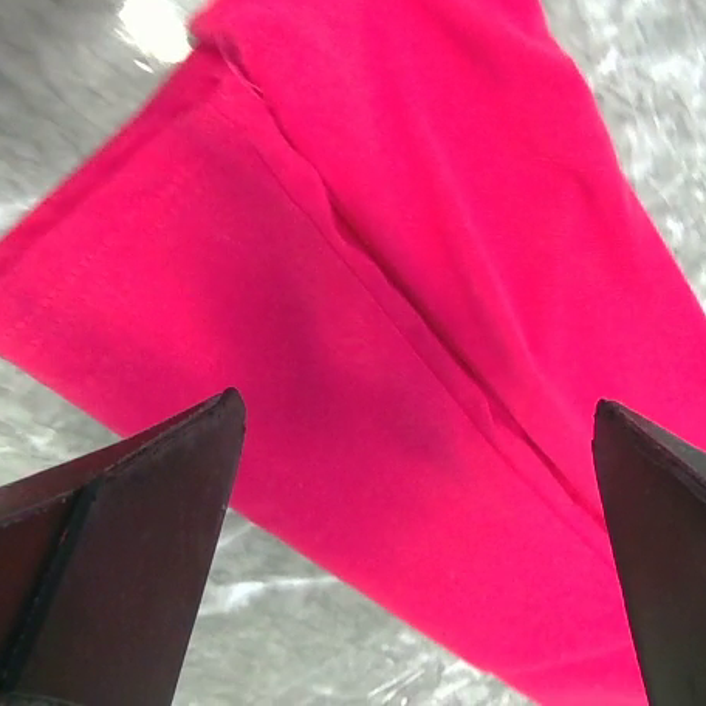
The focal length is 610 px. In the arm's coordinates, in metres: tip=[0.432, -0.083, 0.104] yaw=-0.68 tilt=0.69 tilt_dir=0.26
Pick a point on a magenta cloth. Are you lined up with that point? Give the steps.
Magenta cloth: pixel (369, 219)
Spot straight below the gripper: (327, 319)
Error right in the image ≈ 0.016 m
Error up in the image ≈ 0.036 m
Image right, in the arm's axes = (cos(yaw), sin(yaw)) = (cos(-0.68), sin(-0.68)) = (0.778, -0.629)
Image up, in the arm's axes = (-sin(yaw), cos(yaw)) = (0.629, 0.778)
Move = error right × image right + error up × image up = 0.016 × (0.778, -0.629) + 0.036 × (0.629, 0.778) = (0.035, 0.018) m
New position = tip + move = (0.432, -0.083) + (0.035, 0.018) = (0.467, -0.065) m
Length of the move = √(0.035² + 0.018²) = 0.039 m
Lined up (within 0.02 m)? 0.039 ≥ 0.02, so no
